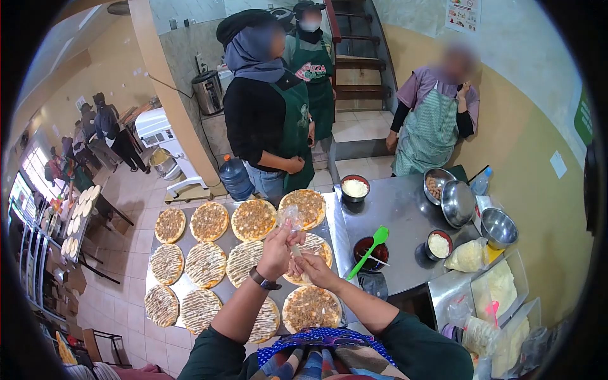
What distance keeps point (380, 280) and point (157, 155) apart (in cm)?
225.9

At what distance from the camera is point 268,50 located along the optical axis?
22.55 inches

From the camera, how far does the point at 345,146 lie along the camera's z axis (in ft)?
5.393

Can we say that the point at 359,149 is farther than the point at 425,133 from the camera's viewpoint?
Yes

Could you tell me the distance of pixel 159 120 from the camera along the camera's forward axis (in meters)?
1.215

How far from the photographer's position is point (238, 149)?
763 mm

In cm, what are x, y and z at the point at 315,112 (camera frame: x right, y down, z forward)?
(9.3, -57.2, 140.2)

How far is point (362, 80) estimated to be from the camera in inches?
76.60

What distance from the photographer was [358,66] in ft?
5.929

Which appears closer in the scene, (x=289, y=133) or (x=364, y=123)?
(x=289, y=133)

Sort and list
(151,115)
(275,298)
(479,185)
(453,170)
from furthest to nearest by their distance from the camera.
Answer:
(151,115) > (453,170) > (479,185) > (275,298)

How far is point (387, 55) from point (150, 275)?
2553mm

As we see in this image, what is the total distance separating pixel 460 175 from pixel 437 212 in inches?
13.59

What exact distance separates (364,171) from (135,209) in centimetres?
277.5

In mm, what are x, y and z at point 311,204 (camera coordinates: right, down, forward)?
(33, 71, 821)

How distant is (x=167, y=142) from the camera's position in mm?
1378

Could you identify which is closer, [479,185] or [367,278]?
[367,278]

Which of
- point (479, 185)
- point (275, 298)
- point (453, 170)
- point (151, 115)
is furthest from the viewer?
point (151, 115)

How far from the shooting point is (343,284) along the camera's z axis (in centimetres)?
40.9

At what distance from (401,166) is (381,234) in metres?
0.588

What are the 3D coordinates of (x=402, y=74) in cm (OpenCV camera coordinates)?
(92.7, -106.8, 142.6)

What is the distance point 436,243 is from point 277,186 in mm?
813

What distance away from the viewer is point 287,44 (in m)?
1.022
